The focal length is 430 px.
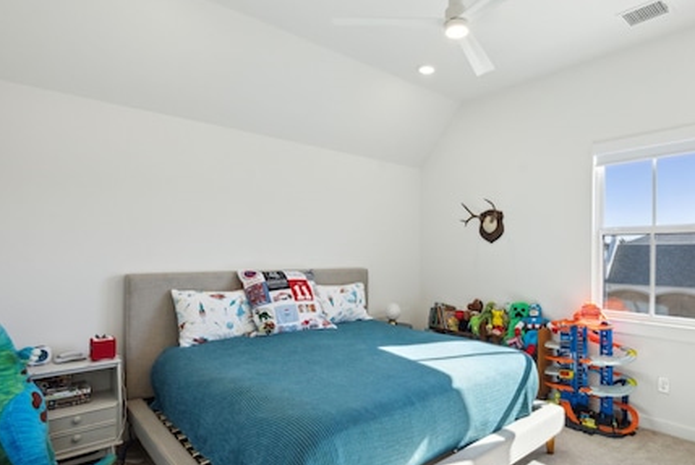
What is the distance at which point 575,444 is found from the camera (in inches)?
102

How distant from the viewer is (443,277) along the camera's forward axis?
14.6ft

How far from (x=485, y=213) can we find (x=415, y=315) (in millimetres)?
1461

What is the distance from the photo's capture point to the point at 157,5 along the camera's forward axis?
279 cm

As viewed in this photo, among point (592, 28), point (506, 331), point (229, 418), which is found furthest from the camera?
point (506, 331)

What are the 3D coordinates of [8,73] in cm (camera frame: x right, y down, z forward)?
(-193, -91, 287)

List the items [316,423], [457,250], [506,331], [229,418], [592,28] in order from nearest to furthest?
[316,423] < [229,418] < [592,28] < [506,331] < [457,250]

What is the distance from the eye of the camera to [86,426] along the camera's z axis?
2.59 meters

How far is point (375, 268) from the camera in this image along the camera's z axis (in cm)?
446

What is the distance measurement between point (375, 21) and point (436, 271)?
2896 mm

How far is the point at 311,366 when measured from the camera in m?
2.32

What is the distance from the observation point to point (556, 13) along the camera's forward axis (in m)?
2.59

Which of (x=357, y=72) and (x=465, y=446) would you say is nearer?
(x=465, y=446)

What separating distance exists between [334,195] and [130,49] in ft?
6.35

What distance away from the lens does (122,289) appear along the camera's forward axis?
314 cm

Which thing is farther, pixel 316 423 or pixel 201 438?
pixel 201 438

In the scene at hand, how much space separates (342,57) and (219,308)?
2117 mm

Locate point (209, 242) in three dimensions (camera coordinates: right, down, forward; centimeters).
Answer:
(-103, 9, 353)

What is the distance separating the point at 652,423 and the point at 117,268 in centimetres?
391

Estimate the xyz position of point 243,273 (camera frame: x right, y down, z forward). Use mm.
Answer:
(-779, 329, 3499)

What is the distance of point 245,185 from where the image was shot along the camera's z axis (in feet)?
12.2

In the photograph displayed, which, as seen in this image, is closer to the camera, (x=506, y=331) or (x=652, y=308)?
(x=652, y=308)

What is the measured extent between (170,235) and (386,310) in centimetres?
217
